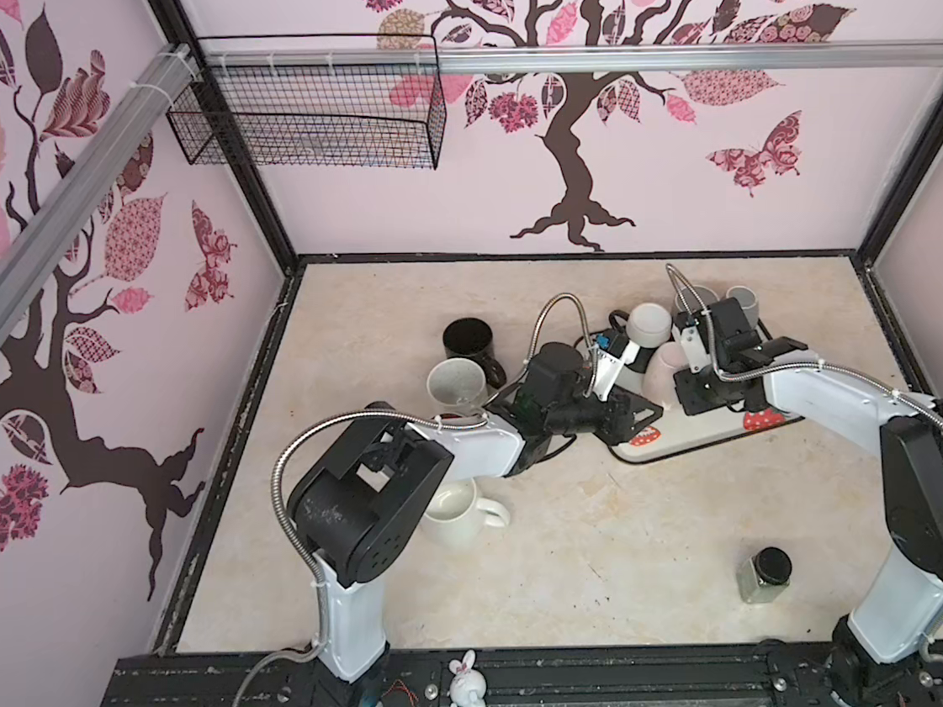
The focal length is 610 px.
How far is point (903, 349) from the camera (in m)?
1.160
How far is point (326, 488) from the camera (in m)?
0.511
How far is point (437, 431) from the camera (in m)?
0.566
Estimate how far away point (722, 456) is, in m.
0.958
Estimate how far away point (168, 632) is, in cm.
83.8
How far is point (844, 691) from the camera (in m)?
0.693
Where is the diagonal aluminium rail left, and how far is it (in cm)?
(174, 71), 84.5 cm
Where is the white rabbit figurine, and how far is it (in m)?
(468, 683), 0.736 m
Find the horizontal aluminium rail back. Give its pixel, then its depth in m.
(556, 57), 0.945 m
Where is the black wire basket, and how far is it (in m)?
(280, 100), 0.962 m
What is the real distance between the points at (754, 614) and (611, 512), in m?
0.230
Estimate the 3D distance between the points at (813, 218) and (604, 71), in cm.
54.7
